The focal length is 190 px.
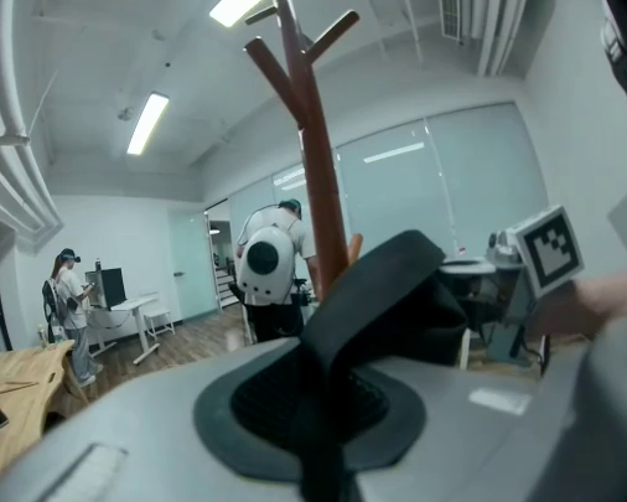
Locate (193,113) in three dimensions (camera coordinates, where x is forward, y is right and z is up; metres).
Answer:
(2.157, -1.815, 2.152)

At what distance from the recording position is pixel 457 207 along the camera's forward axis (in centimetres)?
169.0

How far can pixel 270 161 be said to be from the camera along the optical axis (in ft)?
9.176

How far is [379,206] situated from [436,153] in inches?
34.71

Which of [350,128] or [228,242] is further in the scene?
[228,242]

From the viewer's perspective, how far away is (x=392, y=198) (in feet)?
6.618

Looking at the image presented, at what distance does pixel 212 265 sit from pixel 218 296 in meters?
0.750

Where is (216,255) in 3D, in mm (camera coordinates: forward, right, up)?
(4083, -2304, -121)

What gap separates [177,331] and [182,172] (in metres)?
3.402

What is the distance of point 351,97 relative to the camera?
2062mm

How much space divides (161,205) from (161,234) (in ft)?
2.059

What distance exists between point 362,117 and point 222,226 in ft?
12.146

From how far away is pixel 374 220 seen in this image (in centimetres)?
213.2

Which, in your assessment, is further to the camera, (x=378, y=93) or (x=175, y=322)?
(x=175, y=322)

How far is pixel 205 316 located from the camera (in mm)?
3605

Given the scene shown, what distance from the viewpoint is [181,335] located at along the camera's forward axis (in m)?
2.654

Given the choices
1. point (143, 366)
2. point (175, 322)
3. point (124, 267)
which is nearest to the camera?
point (143, 366)

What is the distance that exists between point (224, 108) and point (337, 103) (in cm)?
171.7

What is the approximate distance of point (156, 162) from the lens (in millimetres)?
2895

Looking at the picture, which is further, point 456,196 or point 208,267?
point 208,267

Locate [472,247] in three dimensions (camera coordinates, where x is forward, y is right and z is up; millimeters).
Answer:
(1648, 1666, 36)

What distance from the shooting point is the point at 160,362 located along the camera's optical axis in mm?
1763

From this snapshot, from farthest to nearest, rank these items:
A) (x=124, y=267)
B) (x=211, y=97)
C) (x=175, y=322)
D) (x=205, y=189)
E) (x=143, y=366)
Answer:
(x=205, y=189) > (x=175, y=322) > (x=124, y=267) > (x=211, y=97) > (x=143, y=366)
